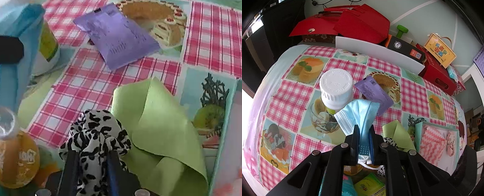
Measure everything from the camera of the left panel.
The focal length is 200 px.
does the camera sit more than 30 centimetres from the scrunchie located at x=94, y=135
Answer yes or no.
no
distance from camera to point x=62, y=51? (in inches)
approximately 9.4 inches
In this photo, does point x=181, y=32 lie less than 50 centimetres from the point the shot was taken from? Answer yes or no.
yes
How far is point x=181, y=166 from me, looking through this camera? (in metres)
approximately 0.116 metres
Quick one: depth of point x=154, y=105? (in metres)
approximately 0.163 metres
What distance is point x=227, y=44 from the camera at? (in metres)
approximately 0.204 metres
